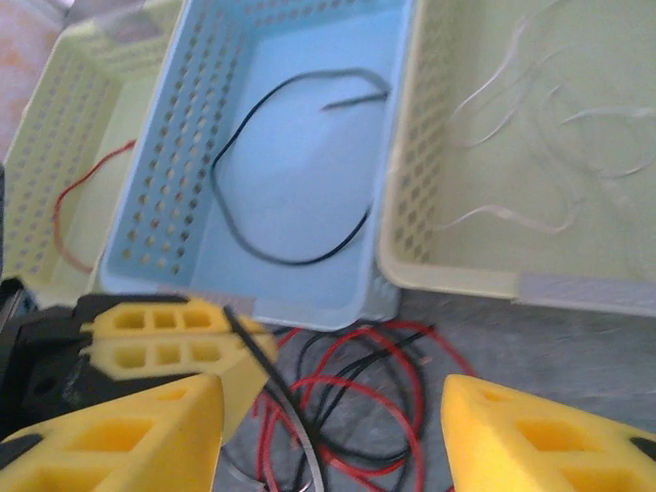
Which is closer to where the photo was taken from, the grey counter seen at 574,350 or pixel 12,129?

The grey counter seen at 574,350 is closest.

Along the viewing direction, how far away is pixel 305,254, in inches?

I'd say 12.3 inches.

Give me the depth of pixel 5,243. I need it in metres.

I'd estimate 0.411 metres.

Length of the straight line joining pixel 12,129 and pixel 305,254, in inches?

They're about 26.2 inches apart.

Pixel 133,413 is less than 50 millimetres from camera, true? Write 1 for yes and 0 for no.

0

